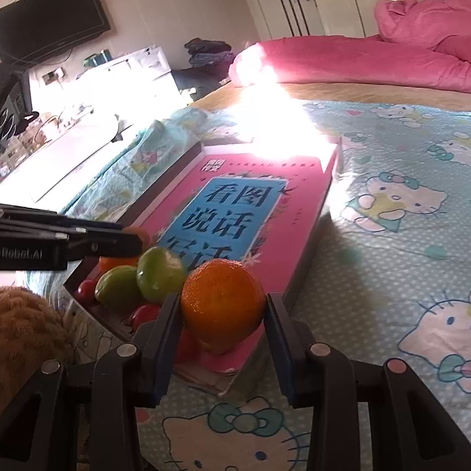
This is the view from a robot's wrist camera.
(1) If the camera's view of one object were obstructed by the other after lining them up, which would be doing the obstructing, the tomato located at (147, 312) or the orange located at (223, 298)?
Solution: the orange
(2) To help someone find the tomato located at (147, 312), should I tell them to look left of the orange located at (223, 298) in the image?
Solution: yes
(3) Moving straight at a fixed speed, which of the orange located at (223, 298) or the tomato located at (147, 312) would take the camera fewer seconds to touch?
Solution: the orange
(4) If the photo were cut vertically halfway between the orange located at (223, 298) and the tomato located at (147, 312), would the tomato located at (147, 312) be on the right or left piece?
Solution: left
